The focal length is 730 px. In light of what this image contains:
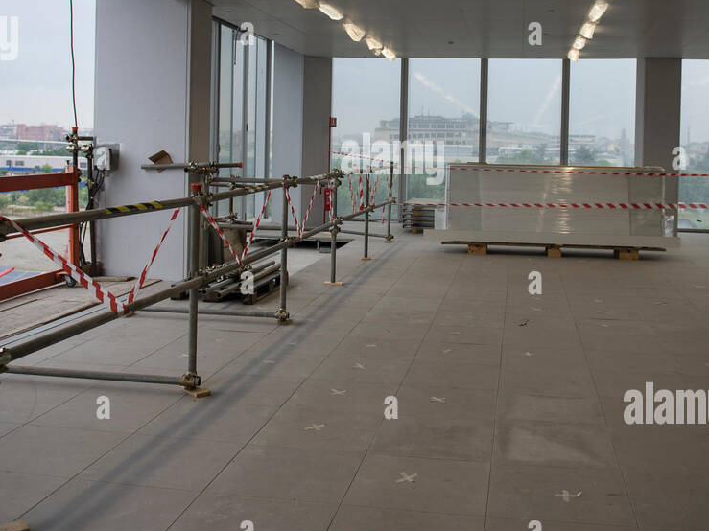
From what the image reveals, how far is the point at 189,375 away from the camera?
170 inches

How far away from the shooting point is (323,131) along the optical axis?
1400 centimetres

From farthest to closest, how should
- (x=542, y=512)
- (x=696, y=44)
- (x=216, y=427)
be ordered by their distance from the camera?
(x=696, y=44)
(x=216, y=427)
(x=542, y=512)

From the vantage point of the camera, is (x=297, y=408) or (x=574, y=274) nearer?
(x=297, y=408)

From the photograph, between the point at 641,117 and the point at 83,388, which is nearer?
the point at 83,388

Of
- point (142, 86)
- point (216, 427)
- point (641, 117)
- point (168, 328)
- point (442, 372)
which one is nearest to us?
point (216, 427)

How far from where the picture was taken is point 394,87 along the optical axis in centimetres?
1450

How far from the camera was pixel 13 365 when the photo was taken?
4.78 metres

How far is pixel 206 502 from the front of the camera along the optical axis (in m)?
3.01

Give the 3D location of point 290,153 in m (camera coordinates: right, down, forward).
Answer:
(-1.23, -2.17, 14.00)

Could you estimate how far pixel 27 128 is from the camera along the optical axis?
9.82 meters

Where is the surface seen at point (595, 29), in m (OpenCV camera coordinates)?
(3.39, -3.33, 9.84)

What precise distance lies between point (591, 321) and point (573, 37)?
6104 millimetres

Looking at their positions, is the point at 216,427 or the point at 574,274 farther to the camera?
the point at 574,274

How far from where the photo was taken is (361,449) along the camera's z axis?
3.55m

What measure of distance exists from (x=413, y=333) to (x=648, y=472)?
268cm

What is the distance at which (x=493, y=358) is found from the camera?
5.08 m

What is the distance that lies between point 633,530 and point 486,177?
26.2ft

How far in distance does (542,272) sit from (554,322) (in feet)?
8.97

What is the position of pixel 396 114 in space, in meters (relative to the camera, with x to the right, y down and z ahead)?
(0.87, -3.08, 14.57)

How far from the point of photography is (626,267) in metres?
9.27

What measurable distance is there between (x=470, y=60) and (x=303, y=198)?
4373 mm

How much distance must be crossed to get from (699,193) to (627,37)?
4711 millimetres
